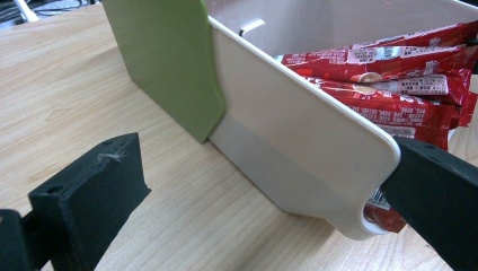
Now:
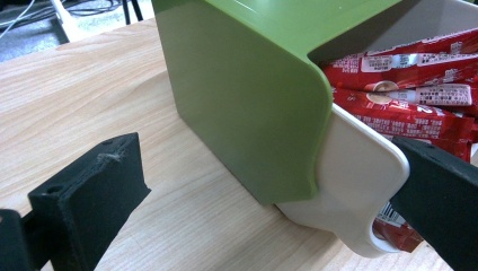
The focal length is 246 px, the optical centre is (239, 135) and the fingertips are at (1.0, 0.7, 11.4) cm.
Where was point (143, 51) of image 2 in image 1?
[100, 28]
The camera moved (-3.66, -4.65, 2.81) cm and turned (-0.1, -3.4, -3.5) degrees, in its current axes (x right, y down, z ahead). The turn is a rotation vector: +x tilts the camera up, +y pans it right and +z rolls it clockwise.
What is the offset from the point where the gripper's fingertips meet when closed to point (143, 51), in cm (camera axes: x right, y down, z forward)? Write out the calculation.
Match in image 1: (100, 28)
Lens distortion: small
With the camera's turn undone = (100, 28) rotated by (0.1, 3.4, 3.5) degrees = (125, 23)
Parallax in y = 23 - 51 = -28 px
Pixels from centre = 23 - 135 = -112 px
Depth = (focal length * move down - pixels from centre * move ahead) / parallax = (246 * (-4.65) - (-112) * 2.81) / (-28) = (-1143.9 - (-314.72)) / (-28) = -829.18 / (-28) = 29.6 cm
Right of the camera = (x - centre x) * depth / focal length = (143 - 239) * 29.6 / 246 = -11.6 cm
Down from the camera = (y - centre y) * depth / focal length = (51 - 135) * 29.6 / 246 = -10.1 cm
Offset = (right, down, depth) - fingertips = (-11.6, -10.1, 29.6) - (1.0, 0.7, 11.4) = (-12.6, -10.8, 18.2) cm
Between the fingers? no
